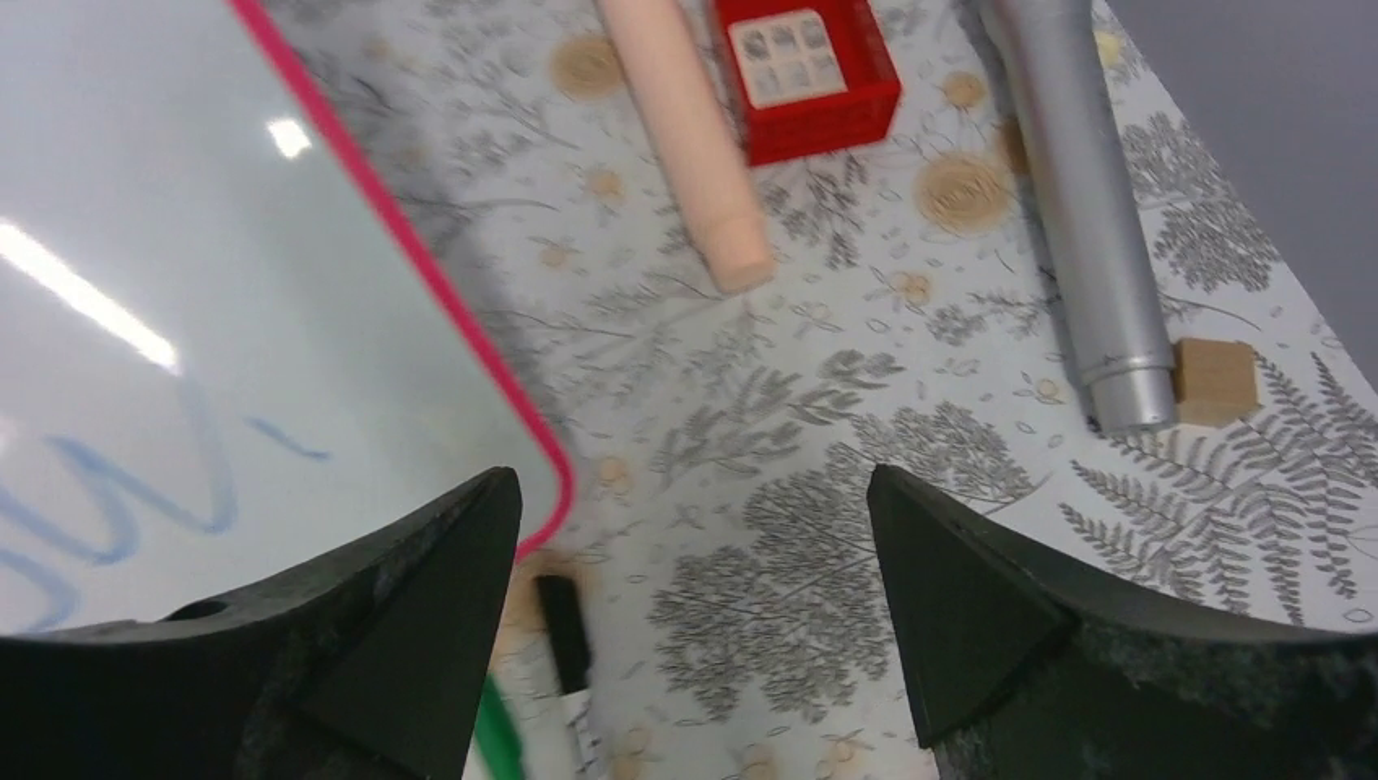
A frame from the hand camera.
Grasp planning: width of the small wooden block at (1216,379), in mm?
I'd put it at 29 mm.
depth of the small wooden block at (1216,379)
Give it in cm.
About 25.1 cm.
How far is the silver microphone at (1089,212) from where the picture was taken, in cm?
I'd estimate 26.9 cm.
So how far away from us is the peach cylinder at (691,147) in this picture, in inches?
About 11.2 in.
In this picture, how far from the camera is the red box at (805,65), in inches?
Close to 12.9 in.
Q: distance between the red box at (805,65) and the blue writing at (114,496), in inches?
12.2 in
